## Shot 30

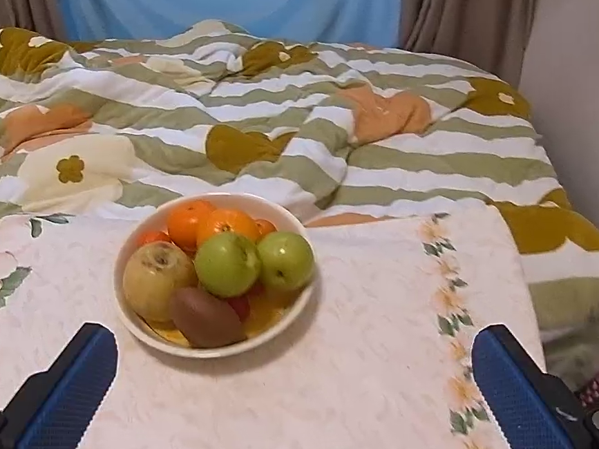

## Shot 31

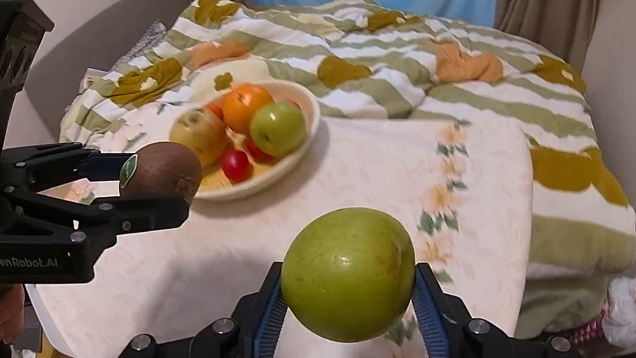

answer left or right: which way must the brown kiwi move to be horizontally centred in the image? right
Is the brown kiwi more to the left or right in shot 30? left
